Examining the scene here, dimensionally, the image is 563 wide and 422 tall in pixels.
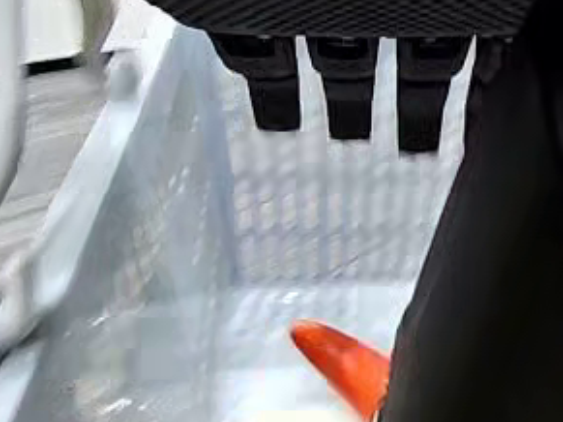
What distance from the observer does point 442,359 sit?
77 mm

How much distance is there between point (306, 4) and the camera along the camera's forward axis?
72 millimetres

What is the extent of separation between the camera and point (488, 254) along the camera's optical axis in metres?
0.065

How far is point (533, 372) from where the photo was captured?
0.225 ft

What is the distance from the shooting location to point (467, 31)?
72 mm

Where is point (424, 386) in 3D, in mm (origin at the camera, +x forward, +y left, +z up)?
(82, -20, -25)

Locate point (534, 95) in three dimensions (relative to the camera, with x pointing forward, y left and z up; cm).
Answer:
(5.2, -2.4, 1.1)

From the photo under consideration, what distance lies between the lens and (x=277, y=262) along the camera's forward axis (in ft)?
1.262

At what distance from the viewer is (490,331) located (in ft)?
0.228

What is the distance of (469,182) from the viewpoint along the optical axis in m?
0.064

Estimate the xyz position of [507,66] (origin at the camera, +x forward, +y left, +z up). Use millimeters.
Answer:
(57, -23, 15)

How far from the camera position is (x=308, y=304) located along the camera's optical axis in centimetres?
38.0
